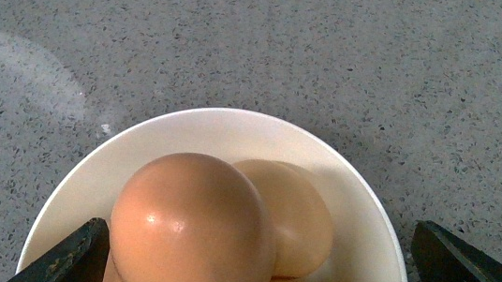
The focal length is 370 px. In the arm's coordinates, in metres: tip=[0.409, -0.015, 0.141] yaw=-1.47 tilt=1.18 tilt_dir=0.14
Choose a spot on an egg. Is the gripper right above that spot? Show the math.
Egg: at (191, 236)
Spot straight below the gripper: (253, 230)
Offset right in the image ~ -0.014 m
Offset up in the image ~ -0.009 m
Image right, in the arm's axes = (cos(yaw), sin(yaw)) = (cos(-1.47), sin(-1.47)) = (0.101, -0.995)
Image up, in the arm's axes = (-sin(yaw), cos(yaw)) = (0.995, 0.101)
Move = offset right * image right + offset up * image up = -0.014 * (0.101, -0.995) + (-0.009) * (0.995, 0.101) = (-0.010, 0.013) m
Target = tip + move = (0.409, -0.015) + (-0.010, 0.013) = (0.399, -0.002) m
Distance to move = sqrt((-0.010)**2 + 0.013**2) = 0.016 m
Lined up (within 0.02 m)? 0.016 < 0.02, so yes
